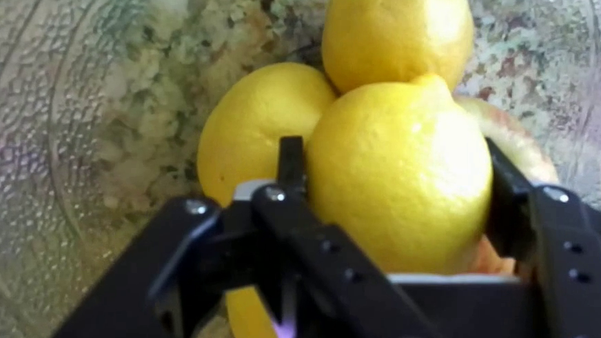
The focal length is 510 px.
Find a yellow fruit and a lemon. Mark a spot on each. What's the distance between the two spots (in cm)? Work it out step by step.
Yellow fruit: at (249, 325), depth ~ 19.0 cm
Lemon: at (398, 25), depth ~ 16.8 cm
Gap across the image ~ 12.0 cm
Depth gap = 19.0 - 16.8 = 2.2 cm
Distance = sqrt(gap across the image**2 + depth gap**2) = sqrt(12.0**2 + 2.2**2) = 12.2 cm
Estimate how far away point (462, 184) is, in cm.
13.6
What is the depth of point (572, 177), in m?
0.29
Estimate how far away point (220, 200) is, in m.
0.19
